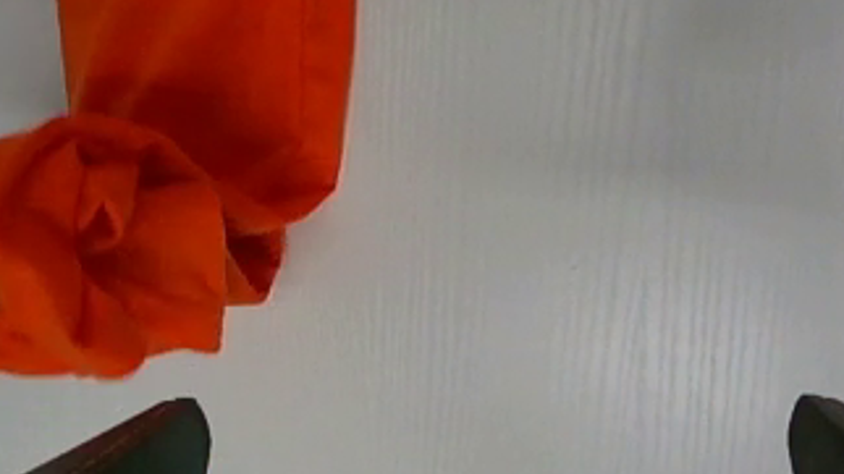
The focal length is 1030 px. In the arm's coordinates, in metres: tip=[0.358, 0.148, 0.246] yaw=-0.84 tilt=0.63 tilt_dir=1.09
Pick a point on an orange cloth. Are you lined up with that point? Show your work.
Orange cloth: pixel (108, 226)
Spot straight below the gripper: (668, 161)
Error right in the picture ≈ -0.157 m
Error up in the picture ≈ -0.007 m
Picture right, in the arm's axes = (cos(yaw), sin(yaw)) = (cos(-0.84), sin(-0.84)) = (0.667, -0.745)
Picture up, in the arm's axes = (-sin(yaw), cos(yaw)) = (0.745, 0.667)
Move = error right × picture right + error up × picture up = -0.157 × (0.667, -0.745) + (-0.007) × (0.745, 0.667) = (-0.110, 0.112) m
New position = tip + move = (0.358, 0.148) + (-0.110, 0.112) = (0.248, 0.260) m
Length of the move = √((-0.110)² + 0.112²) = 0.157 m
Lined up (within 0.02 m)? 0.157 ≥ 0.02, so no
